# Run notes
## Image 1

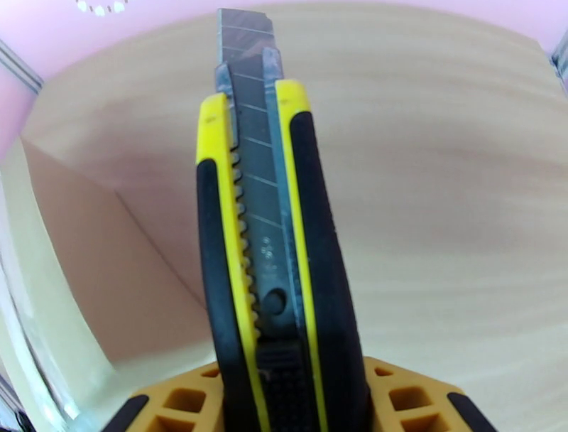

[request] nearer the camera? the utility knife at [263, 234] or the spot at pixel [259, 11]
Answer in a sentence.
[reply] I'd say the utility knife at [263, 234].
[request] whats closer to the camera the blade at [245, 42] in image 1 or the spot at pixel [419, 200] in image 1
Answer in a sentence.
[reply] The blade at [245, 42] in image 1 is closest.
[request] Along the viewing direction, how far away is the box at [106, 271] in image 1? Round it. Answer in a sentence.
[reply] Its depth is about 17 cm.
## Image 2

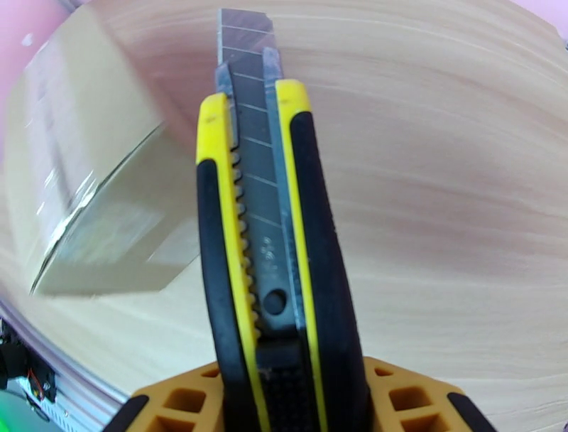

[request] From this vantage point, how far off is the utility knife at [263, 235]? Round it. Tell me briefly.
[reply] About 7 cm.
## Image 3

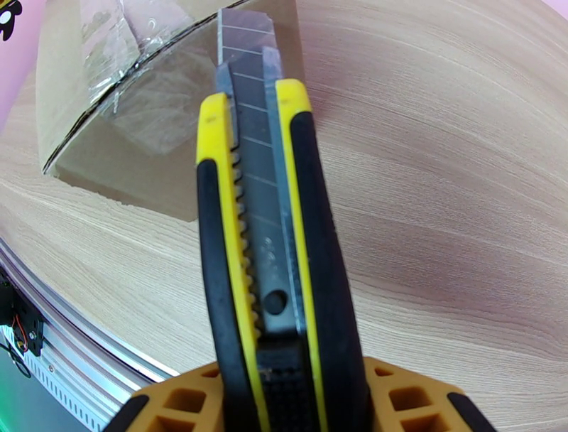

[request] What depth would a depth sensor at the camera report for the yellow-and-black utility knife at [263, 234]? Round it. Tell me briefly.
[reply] 7 cm, roughly.
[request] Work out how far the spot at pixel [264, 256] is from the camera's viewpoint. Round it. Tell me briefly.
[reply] 7 cm from the camera.
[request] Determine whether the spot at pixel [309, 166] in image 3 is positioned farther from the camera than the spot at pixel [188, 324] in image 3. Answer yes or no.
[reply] No
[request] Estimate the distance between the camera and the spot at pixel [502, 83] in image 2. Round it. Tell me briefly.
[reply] Roughly 27 cm from the viewpoint.
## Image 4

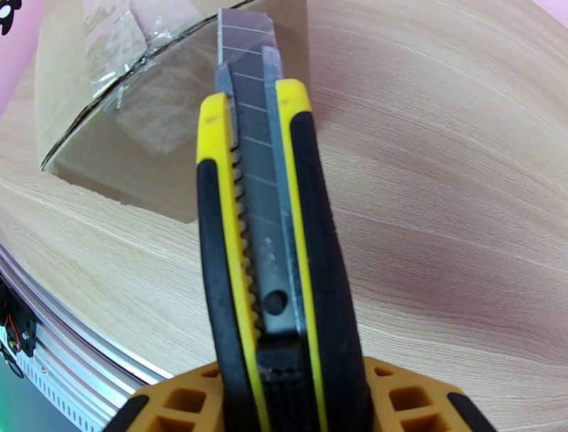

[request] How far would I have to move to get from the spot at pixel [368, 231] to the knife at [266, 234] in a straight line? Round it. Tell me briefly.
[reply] Close to 18 cm.
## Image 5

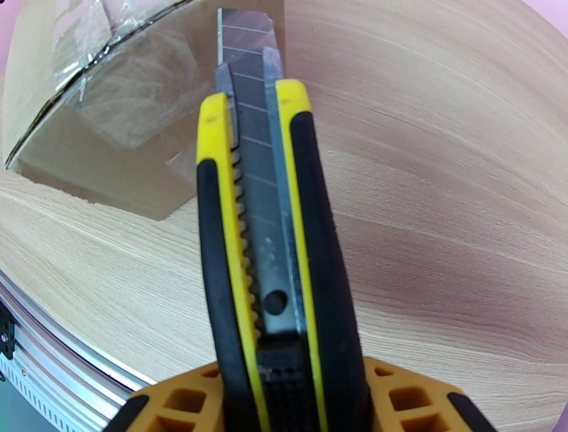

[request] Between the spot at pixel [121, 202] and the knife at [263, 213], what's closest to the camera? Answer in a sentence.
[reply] That's the knife at [263, 213].
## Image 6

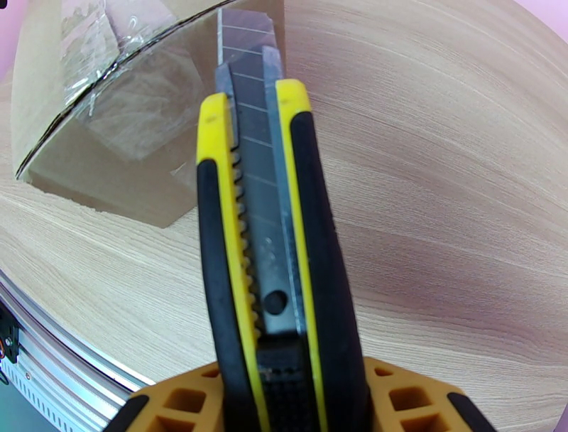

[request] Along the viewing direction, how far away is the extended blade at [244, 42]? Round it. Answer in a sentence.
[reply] Its depth is about 8 cm.
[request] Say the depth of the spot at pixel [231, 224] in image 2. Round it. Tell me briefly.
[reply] 6 cm from the camera.
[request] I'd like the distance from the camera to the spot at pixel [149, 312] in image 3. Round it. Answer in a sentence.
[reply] It's roughly 24 cm from the lens.
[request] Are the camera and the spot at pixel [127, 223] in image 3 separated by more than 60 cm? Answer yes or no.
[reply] No
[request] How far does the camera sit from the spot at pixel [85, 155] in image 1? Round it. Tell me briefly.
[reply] Looks like 35 cm.
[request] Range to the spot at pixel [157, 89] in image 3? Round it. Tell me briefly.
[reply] Estimated at 10 cm.
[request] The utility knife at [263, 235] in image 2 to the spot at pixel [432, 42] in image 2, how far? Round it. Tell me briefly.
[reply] ~36 cm
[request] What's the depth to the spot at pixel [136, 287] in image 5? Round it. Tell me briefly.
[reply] Approximately 22 cm.
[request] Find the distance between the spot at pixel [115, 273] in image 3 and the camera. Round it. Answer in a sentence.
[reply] The spot at pixel [115, 273] in image 3 sits about 25 cm away.
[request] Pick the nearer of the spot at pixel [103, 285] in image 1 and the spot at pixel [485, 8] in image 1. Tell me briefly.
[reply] The spot at pixel [103, 285] in image 1.
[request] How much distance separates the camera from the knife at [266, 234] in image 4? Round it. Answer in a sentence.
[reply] Its depth is about 7 cm.
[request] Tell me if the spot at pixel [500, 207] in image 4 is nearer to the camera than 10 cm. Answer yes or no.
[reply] No
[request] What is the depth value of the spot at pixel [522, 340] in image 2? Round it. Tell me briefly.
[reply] Depth: 22 cm.
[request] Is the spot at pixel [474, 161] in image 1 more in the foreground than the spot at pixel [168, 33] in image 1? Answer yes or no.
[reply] Yes
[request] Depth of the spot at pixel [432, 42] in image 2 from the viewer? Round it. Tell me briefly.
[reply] Estimated at 29 cm.
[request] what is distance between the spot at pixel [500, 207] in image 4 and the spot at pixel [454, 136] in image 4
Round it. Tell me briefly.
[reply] About 8 cm.
